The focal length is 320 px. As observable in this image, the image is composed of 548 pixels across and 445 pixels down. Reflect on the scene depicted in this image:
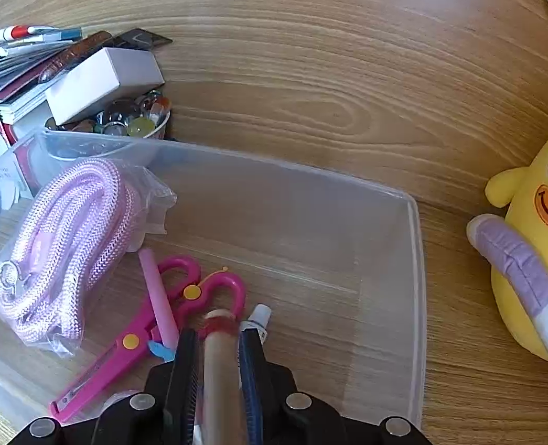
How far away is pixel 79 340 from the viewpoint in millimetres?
141

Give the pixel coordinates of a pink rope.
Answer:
(70, 248)

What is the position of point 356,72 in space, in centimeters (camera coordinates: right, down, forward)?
(6.7, -11.6, 22.7)

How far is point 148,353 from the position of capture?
151 millimetres

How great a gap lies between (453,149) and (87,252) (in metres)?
0.284

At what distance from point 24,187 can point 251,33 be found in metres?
0.238

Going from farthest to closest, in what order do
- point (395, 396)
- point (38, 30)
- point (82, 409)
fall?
point (38, 30)
point (395, 396)
point (82, 409)

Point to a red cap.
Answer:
(222, 384)

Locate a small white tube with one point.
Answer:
[258,322]

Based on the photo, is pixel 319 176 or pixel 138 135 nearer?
pixel 319 176

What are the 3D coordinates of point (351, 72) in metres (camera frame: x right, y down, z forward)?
(0.063, -0.116, 0.228)

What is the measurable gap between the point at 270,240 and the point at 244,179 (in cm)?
4.6

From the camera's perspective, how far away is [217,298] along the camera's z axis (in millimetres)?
183

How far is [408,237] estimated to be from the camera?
5.72 inches

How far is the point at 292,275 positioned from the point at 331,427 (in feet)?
0.472

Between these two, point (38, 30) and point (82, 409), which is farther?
point (38, 30)

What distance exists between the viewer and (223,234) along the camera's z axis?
21.3 cm

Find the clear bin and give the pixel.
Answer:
(413,280)

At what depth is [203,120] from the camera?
28.0 cm

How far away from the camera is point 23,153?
0.574ft

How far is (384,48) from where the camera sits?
8.21 inches
